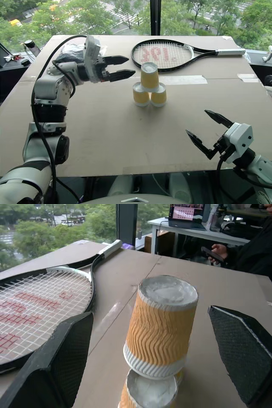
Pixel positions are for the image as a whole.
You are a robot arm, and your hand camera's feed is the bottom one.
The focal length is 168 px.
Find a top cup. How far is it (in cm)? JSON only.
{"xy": [161, 325], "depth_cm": 14.1}
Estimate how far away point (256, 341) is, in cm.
6.3
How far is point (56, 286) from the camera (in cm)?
42.1
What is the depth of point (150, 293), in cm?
14.6
